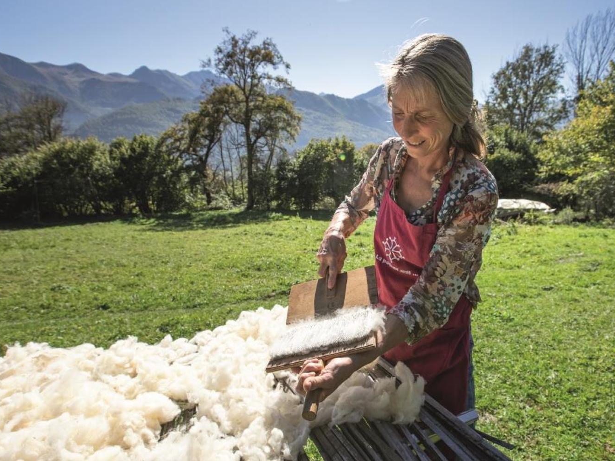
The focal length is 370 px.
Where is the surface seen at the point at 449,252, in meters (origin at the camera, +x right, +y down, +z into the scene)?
(0.56, 0.09, 1.44)

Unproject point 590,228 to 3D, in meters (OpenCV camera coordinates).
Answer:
(10.89, -0.08, 14.00)

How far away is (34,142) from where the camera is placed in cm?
4229

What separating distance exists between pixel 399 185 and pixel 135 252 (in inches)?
460

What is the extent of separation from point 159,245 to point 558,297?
11.7 meters

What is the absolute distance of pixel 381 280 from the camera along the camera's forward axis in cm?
194

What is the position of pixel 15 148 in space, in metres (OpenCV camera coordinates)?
(-31.26, -8.83, 40.72)

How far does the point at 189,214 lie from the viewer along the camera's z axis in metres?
23.1

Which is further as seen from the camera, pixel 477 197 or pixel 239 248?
pixel 239 248

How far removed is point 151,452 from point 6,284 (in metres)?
9.26

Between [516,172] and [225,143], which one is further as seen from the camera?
[225,143]

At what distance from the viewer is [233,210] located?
25529 mm

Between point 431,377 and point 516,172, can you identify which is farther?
point 516,172

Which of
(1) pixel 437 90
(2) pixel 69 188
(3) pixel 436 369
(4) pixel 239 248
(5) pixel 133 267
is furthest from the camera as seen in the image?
(2) pixel 69 188

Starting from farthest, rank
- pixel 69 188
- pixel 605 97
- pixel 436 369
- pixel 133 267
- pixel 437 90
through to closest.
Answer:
1. pixel 69 188
2. pixel 605 97
3. pixel 133 267
4. pixel 436 369
5. pixel 437 90

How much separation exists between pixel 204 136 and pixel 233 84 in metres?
4.43

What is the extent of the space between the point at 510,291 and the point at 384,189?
659cm

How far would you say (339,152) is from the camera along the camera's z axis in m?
27.8

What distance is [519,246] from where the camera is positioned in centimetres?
1110

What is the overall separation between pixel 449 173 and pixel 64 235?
1729cm

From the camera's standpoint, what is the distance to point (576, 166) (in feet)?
57.8

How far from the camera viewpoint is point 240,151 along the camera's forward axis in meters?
34.6

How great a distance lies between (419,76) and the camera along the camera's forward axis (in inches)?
55.6
